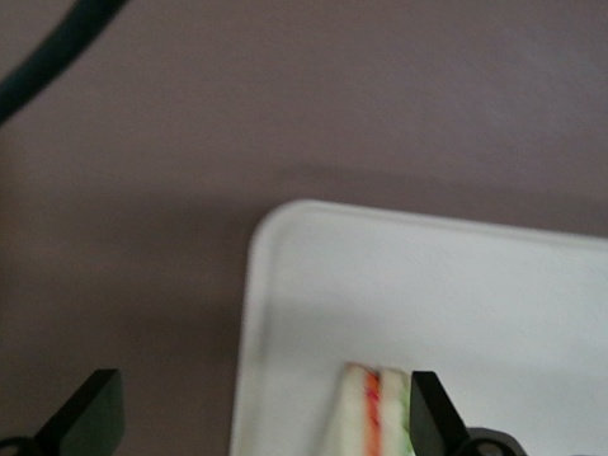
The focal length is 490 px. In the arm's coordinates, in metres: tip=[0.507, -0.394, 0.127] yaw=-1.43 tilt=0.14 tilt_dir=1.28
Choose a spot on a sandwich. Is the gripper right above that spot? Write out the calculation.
Sandwich: at (373, 449)
Going straight down, the gripper lands at: (312, 287)
Gap right in the picture ≈ 0.036 m
Gap up in the picture ≈ -0.090 m
Picture right, in the arm's axes = (cos(yaw), sin(yaw)) = (cos(-1.43), sin(-1.43)) = (0.140, -0.990)
Picture up, in the arm's axes = (-sin(yaw), cos(yaw)) = (0.990, 0.140)
Move = gap right · picture right + gap up · picture up = 0.036 · (0.140, -0.990) + (-0.090) · (0.990, 0.140) = (-0.084, -0.048) m
Goal = tip + move = (0.507, -0.394) + (-0.084, -0.048) = (0.423, -0.442) m
Length of the move = √((-0.084)² + (-0.048)²) = 0.097 m
Lined up (within 0.02 m)? 0.097 ≥ 0.02, so no
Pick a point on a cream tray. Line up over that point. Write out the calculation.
Cream tray: at (505, 290)
Going straight down, the gripper lands at: (312, 287)
Gap right in the picture ≈ 0.108 m
Gap up in the picture ≈ 0.001 m
Picture right, in the arm's axes = (cos(yaw), sin(yaw)) = (cos(-1.43), sin(-1.43)) = (0.140, -0.990)
Picture up, in the arm's axes = (-sin(yaw), cos(yaw)) = (0.990, 0.140)
Move = gap right · picture right + gap up · picture up = 0.108 · (0.140, -0.990) + 0.001 · (0.990, 0.140) = (0.016, -0.107) m
Goal = tip + move = (0.507, -0.394) + (0.016, -0.107) = (0.523, -0.501) m
Length of the move = √(0.016² + (-0.107)²) = 0.108 m
Lined up to begin with (within 0.02 m)? 0.108 ≥ 0.02, so no
